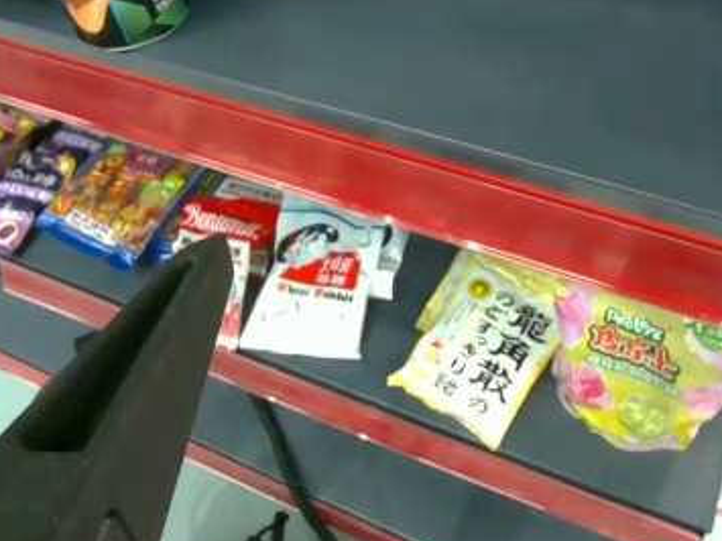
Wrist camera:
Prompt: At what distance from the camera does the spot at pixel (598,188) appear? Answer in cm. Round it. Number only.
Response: 27

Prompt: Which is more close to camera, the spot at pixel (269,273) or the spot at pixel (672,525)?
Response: spot at pixel (672,525)

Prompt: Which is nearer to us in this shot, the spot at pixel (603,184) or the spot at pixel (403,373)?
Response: spot at pixel (603,184)

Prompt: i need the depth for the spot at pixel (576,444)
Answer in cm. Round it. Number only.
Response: 63

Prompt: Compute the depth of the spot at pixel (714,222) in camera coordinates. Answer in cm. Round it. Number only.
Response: 26

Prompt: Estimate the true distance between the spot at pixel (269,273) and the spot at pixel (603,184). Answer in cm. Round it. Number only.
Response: 54

